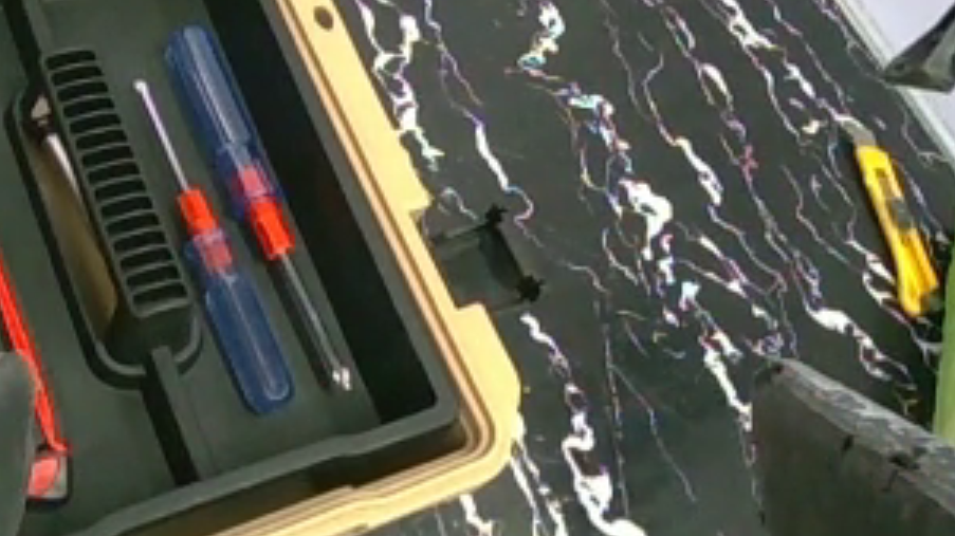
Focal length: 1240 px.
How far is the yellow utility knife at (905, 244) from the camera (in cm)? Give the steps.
Physical size ≈ 13.4 cm
Edge pixels: (871, 135), (926, 311)
Size in pixels = √((926 - 871)² + (311 - 135)²) = 184 px
Distance = focal length · physical size / size in pixels = 1240 · 13.4 / 184 = 90.3 cm
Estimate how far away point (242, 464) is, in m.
0.510
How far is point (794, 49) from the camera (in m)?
0.915
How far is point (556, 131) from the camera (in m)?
0.812
